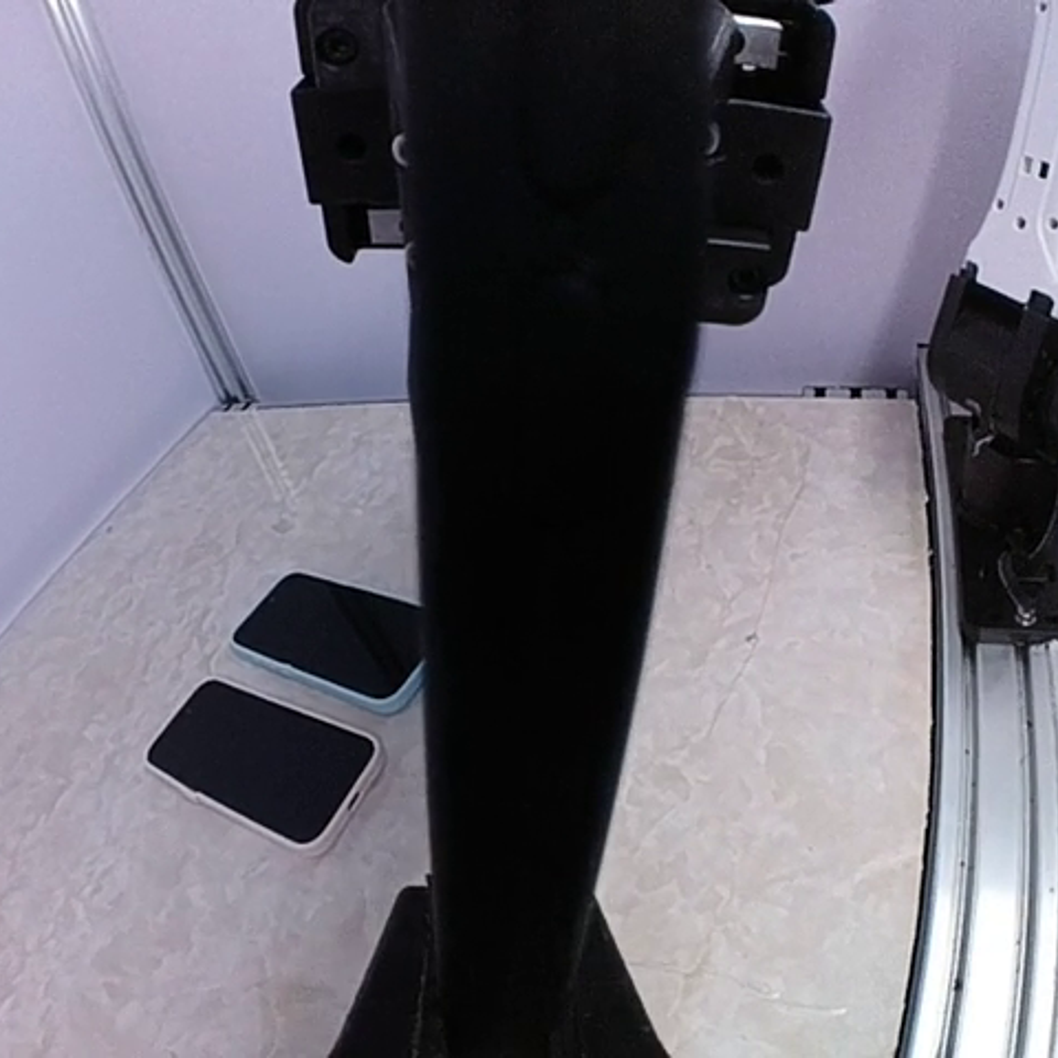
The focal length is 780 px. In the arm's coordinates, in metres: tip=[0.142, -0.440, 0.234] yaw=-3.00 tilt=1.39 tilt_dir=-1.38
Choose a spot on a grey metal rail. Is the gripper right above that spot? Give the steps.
Grey metal rail: at (1041, 836)
Where the gripper would land: below the picture
Gap right in the picture ≈ 0.191 m
Gap up in the picture ≈ 0.081 m
Picture right, in the arm's axes = (cos(yaw), sin(yaw)) = (cos(-3.00), sin(-3.00)) = (-0.990, -0.141)
Picture up, in the arm's axes = (-sin(yaw), cos(yaw)) = (0.141, -0.990)
Move = gap right · picture right + gap up · picture up = 0.191 · (-0.990, -0.141) + 0.081 · (0.141, -0.990) = (-0.178, -0.107) m
Goal = tip + move = (0.142, -0.440) + (-0.178, -0.107) = (-0.036, -0.547) m
Length of the move = √((-0.178)² + (-0.107)²) = 0.208 m
Lined up (within 0.02 m)? 0.208 ≥ 0.02, so no
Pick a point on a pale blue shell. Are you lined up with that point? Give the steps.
Pale blue shell: at (329, 640)
Where the gripper would land: below the picture
Gap right in the picture ≈ -0.153 m
Gap up in the picture ≈ 0.295 m
Picture right, in the arm's axes = (cos(yaw), sin(yaw)) = (cos(-3.00), sin(-3.00)) = (-0.990, -0.141)
Picture up, in the arm's axes = (-sin(yaw), cos(yaw)) = (0.141, -0.990)
Move = gap right · picture right + gap up · picture up = -0.153 · (-0.990, -0.141) + 0.295 · (0.141, -0.990) = (0.193, -0.270) m
Goal = tip + move = (0.142, -0.440) + (0.193, -0.270) = (0.335, -0.710) m
Length of the move = √(0.193² + (-0.270)²) = 0.332 m
Lined up (within 0.02 m)? 0.332 ≥ 0.02, so no
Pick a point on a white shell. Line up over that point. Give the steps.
White shell: at (263, 763)
Where the gripper would land: below the picture
Gap right in the picture ≈ -0.183 m
Gap up in the picture ≈ 0.206 m
Picture right, in the arm's axes = (cos(yaw), sin(yaw)) = (cos(-3.00), sin(-3.00)) = (-0.990, -0.141)
Picture up, in the arm's axes = (-sin(yaw), cos(yaw)) = (0.141, -0.990)
Move = gap right · picture right + gap up · picture up = -0.183 · (-0.990, -0.141) + 0.206 · (0.141, -0.990) = (0.210, -0.178) m
Goal = tip + move = (0.142, -0.440) + (0.210, -0.178) = (0.352, -0.618) m
Length of the move = √(0.210² + (-0.178)²) = 0.275 m
Lined up already (within 0.02 m)? 0.275 ≥ 0.02, so no
